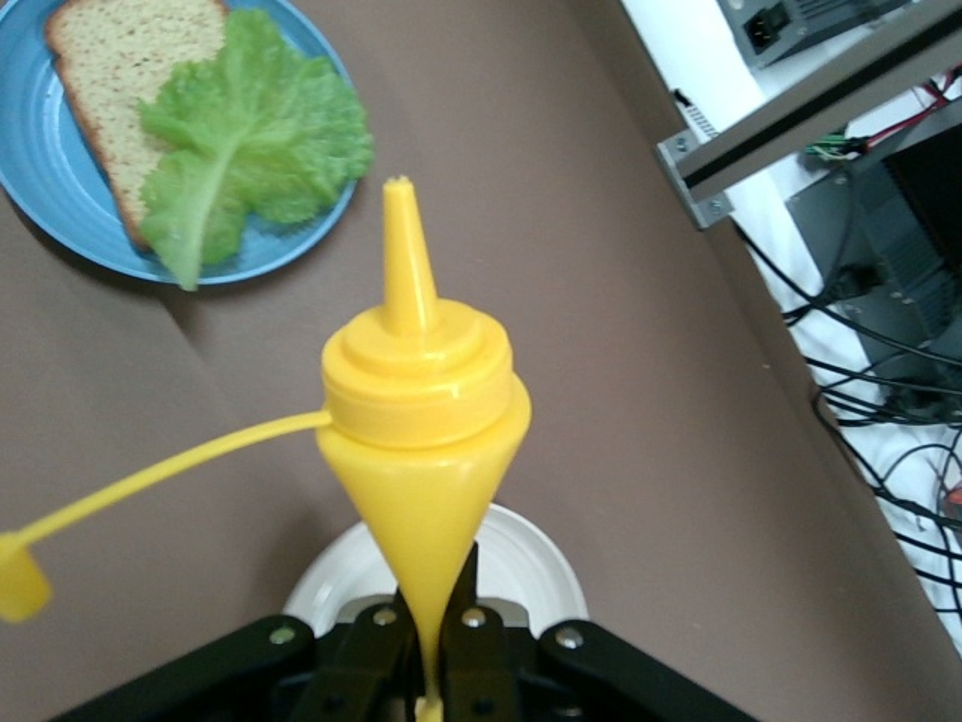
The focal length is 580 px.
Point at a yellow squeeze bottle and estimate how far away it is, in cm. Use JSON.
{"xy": [429, 406], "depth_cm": 10.5}
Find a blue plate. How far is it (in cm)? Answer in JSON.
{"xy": [51, 176], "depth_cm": 31.4}
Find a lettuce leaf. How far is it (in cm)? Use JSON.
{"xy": [262, 124], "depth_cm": 32.5}
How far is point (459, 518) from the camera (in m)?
0.11
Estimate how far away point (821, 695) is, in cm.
47.6
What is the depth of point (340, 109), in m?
0.35
